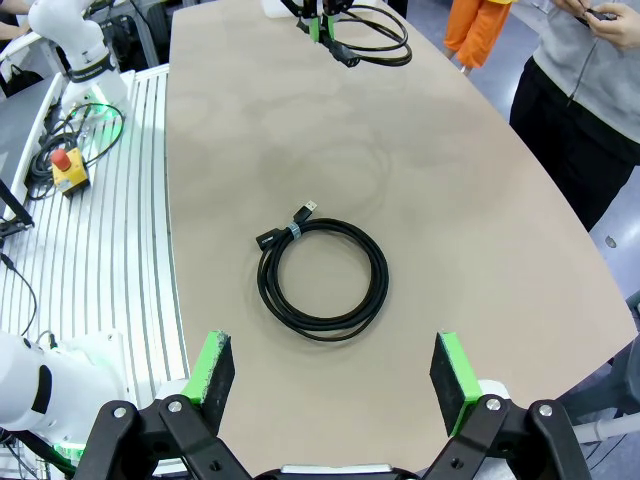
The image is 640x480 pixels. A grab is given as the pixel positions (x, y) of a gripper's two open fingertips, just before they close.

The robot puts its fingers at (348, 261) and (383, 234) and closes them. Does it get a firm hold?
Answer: Yes

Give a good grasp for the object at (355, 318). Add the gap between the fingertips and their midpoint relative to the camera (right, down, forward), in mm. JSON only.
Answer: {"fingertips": [[251, 271], [287, 273]], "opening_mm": 42, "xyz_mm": [-62, 29, 423]}

